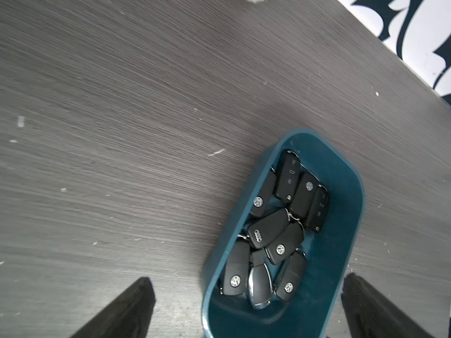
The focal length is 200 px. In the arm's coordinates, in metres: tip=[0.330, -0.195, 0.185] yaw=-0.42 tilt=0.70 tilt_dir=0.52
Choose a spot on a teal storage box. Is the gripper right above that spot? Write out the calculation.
Teal storage box: at (278, 334)
Where the gripper would land: (182, 229)
Offset right in the image ~ 0.121 m
Offset up in the image ~ -0.133 m
Image right, in the arm's axes = (cos(yaw), sin(yaw)) = (cos(-0.42), sin(-0.42)) = (0.913, -0.408)
Image up, in the arm's axes = (-sin(yaw), cos(yaw)) = (0.408, 0.913)
Move = offset right * image right + offset up * image up = 0.121 * (0.913, -0.408) + (-0.133) * (0.408, 0.913) = (0.056, -0.171) m
New position = tip + move = (0.330, -0.195) + (0.056, -0.171) = (0.386, -0.366) m
Length of the move = sqrt(0.056**2 + (-0.171)**2) = 0.180 m
Lined up (within 0.02 m)? 0.180 >= 0.02, so no
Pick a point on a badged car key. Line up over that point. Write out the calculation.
Badged car key: at (280, 249)
Where the gripper would land: (182, 229)
Offset right in the image ~ 0.127 m
Offset up in the image ~ -0.031 m
Image right, in the arm's axes = (cos(yaw), sin(yaw)) = (cos(-0.42), sin(-0.42)) = (0.913, -0.408)
Image up, in the arm's axes = (-sin(yaw), cos(yaw)) = (0.408, 0.913)
Move = offset right * image right + offset up * image up = 0.127 * (0.913, -0.408) + (-0.031) * (0.408, 0.913) = (0.103, -0.080) m
New position = tip + move = (0.330, -0.195) + (0.103, -0.080) = (0.433, -0.275) m
Length of the move = sqrt(0.103**2 + (-0.080)**2) = 0.130 m
Already lined up (within 0.02 m)? 0.130 >= 0.02, so no
